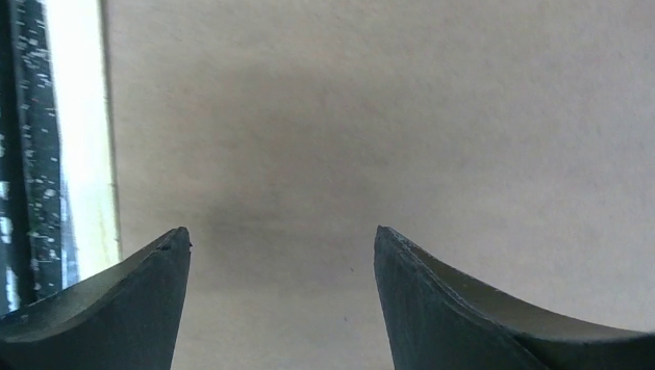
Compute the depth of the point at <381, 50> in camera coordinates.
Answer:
6.2 in
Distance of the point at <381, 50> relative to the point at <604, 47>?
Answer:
3.3 in
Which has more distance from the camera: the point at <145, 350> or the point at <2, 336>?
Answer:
the point at <145, 350>
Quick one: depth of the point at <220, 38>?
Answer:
5.7 in
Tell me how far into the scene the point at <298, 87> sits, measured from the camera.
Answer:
6.2 in
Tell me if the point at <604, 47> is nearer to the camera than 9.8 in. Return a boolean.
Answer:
true
